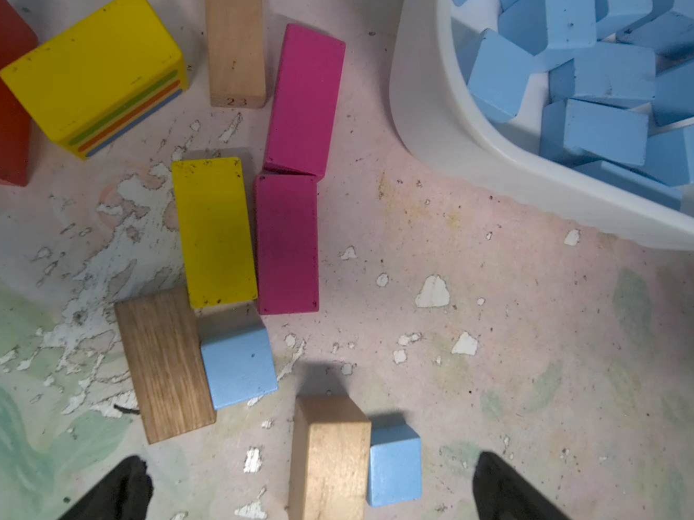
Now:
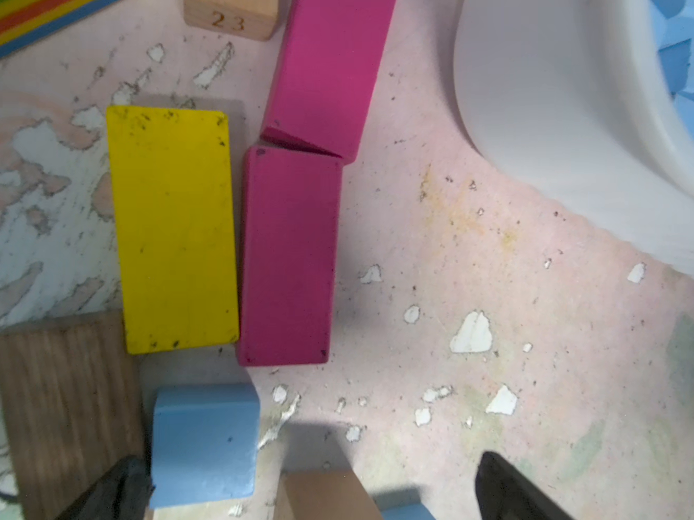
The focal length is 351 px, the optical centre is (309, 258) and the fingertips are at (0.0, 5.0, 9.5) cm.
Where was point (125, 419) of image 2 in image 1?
[193, 348]
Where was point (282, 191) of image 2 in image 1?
[278, 201]
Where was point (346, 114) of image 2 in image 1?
[315, 147]
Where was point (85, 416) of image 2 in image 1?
[170, 347]
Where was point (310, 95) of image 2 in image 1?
[290, 138]
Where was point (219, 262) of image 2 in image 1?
[242, 248]
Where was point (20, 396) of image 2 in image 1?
[133, 337]
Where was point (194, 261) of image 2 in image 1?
[227, 248]
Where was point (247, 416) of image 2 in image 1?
[262, 342]
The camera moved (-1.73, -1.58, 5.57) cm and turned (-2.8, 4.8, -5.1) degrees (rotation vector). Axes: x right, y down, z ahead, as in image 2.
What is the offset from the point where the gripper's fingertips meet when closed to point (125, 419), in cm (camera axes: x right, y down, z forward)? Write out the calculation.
Match in image 1: (193, 348)
Lens distortion: small
Without the rotation = (193, 348) rotated by (2.8, -4.8, 5.1) degrees = (154, 320)
Parallax in y = 320 - 419 = -99 px
Pixels from centre = 320 - 258 = 62 px
Depth = (focal length · move down - pixels from centre · move ahead) / parallax = (351 · (-1.58) - 62 · 5.57) / (-99) = (-554.58 - 345.34) / (-99) = -899.92 / (-99) = 9.1 cm
Right of the camera ≈ -4.7 cm
Down from the camera ≈ 3.9 cm
Offset = (right, down, depth) - fingertips = (-4.7, 3.9, 9.1) - (0.0, 5.0, 9.5) = (-4.7, -1.1, -0.4) cm
Is that point where the fingertips would close? maybe
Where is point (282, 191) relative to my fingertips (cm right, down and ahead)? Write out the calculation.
Match in image 1: (278, 201)
Lens distortion: small
Without the rotation = (278, 201) rotated by (2.8, -4.8, 5.1) degrees = (254, 179)
Parallax in x = 254 - 282 = -28 px
Pixels from centre = 254 - 309 = -55 px
Depth = (focal length · move right - pixels from centre · move ahead) / parallax = (351 · (-1.73) - (-55) · 5.57) / (-28) = (-607.23 - (-306.35)) / (-28) = -300.88 / (-28) = 10.7 cm
Right of the camera ≈ -0.8 cm
Down from the camera ≈ -1.9 cm
Offset = (right, down, depth) - fingertips = (-0.8, -1.9, 10.7) - (0.0, 5.0, 9.5) = (-0.8, -6.9, 1.2) cm
Is that point where the fingertips would close? no
